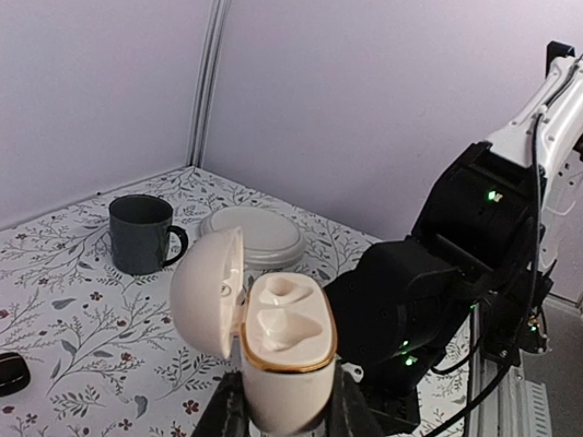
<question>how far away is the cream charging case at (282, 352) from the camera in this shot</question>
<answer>~7.5 centimetres</answer>
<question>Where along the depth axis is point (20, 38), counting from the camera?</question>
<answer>~41.2 centimetres</answer>
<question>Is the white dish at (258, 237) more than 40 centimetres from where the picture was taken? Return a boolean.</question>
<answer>true</answer>
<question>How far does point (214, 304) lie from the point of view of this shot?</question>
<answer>~7.8 centimetres</answer>
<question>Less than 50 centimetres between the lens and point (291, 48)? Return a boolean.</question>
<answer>false</answer>
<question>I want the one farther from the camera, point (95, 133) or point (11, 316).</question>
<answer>point (95, 133)</answer>
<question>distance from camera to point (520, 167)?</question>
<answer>~22.8 centimetres</answer>
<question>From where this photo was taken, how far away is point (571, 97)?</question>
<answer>~25.4 centimetres</answer>
